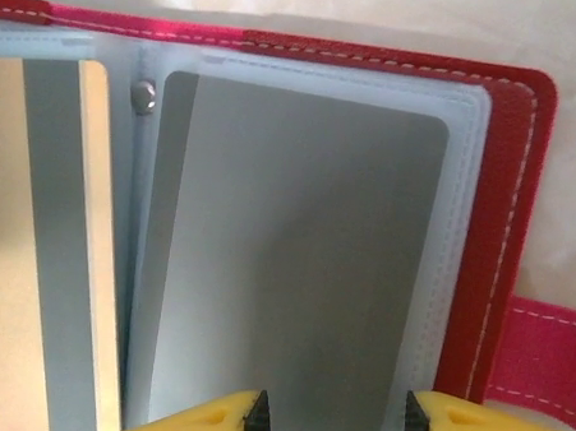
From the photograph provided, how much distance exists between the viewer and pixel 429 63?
92 millimetres

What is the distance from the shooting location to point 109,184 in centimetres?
10.1

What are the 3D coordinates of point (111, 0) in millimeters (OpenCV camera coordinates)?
(-38, -46, 113)

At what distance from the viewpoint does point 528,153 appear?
86mm

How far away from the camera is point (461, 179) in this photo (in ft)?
0.274

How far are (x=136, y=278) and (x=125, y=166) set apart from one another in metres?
0.023

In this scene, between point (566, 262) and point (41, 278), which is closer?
point (566, 262)

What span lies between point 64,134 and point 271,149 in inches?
1.63

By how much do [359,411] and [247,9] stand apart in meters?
0.083

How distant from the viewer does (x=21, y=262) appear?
0.111 meters

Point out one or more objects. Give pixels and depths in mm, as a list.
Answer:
- grey pocket [296, 259]: 94 mm

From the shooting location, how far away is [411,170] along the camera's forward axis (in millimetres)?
85

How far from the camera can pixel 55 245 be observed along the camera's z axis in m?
0.107

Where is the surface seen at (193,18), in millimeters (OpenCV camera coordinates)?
(-19, -41, 107)

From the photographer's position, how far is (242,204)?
96 millimetres
